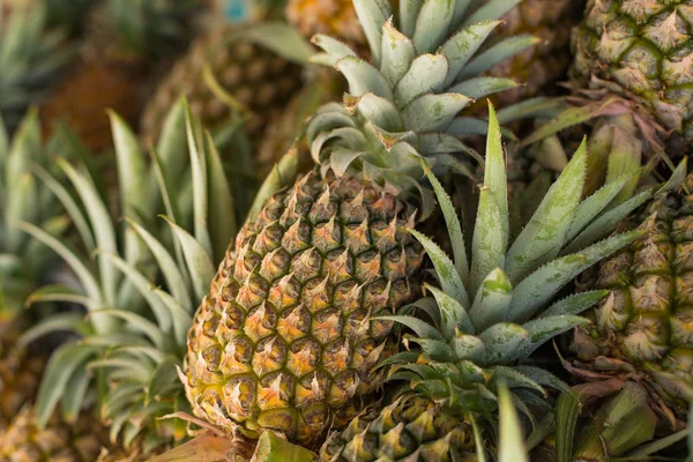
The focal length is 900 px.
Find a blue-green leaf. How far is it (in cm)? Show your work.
Location: (490, 213)
Edges: (474, 293), (492, 106)
Size in the image = √((492 - 474)² + (293 - 106)²) = 188 px
True size ≈ 9.6 cm
Depth = focal length · true size / size in the image = 900 · 9.6 / 188 = 46.0 cm
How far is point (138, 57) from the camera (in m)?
0.926
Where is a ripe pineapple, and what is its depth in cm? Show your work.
Location: (231, 76)
Edges: (147, 104), (298, 66)
Size in the image = √((298 - 147)² + (104 - 66)²) = 156 px
True size ≈ 13.3 cm
Depth = focal length · true size / size in the image = 900 · 13.3 / 156 = 76.7 cm
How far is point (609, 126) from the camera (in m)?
0.539
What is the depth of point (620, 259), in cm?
48.8
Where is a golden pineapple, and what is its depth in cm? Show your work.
Location: (302, 307)
Edges: (225, 425), (378, 189)
Size in the image = √((378 - 225)² + (425 - 189)²) = 281 px
True size ≈ 15.3 cm
Depth = focal length · true size / size in the image = 900 · 15.3 / 281 = 49.0 cm
